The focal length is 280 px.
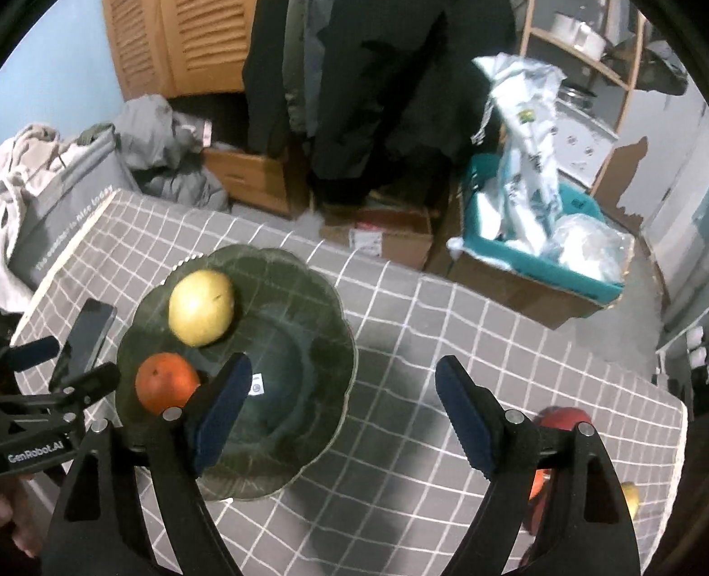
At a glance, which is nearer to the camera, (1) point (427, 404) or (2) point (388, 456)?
(2) point (388, 456)

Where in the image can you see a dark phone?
(90,337)

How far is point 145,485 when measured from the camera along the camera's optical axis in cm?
16.3

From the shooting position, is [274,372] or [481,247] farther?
[481,247]

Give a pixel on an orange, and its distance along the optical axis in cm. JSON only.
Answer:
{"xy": [167, 388], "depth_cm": 18.9}

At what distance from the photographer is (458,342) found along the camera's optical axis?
25.7cm

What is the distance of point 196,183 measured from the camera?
0.716 metres

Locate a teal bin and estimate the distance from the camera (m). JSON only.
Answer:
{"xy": [549, 269], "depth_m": 0.370}

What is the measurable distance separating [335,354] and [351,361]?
1.7 cm

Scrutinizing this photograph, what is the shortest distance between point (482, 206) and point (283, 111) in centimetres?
41.9

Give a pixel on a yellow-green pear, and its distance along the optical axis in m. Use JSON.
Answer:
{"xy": [202, 307], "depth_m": 0.229}

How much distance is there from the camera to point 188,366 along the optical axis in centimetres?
21.7

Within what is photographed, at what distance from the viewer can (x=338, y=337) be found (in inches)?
10.27

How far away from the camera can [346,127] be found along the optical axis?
0.402 metres

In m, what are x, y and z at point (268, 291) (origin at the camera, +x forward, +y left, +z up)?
(0.291, 0.092, -0.004)

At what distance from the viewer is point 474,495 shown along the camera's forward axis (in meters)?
0.188

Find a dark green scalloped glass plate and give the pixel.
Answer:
(318, 364)

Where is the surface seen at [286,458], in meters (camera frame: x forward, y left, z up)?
(0.197, 0.055, -0.143)

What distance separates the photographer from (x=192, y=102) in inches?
25.43

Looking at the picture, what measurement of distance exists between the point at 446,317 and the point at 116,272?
1.472 feet

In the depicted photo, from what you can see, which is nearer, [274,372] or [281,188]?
[274,372]

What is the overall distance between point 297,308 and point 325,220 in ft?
1.624
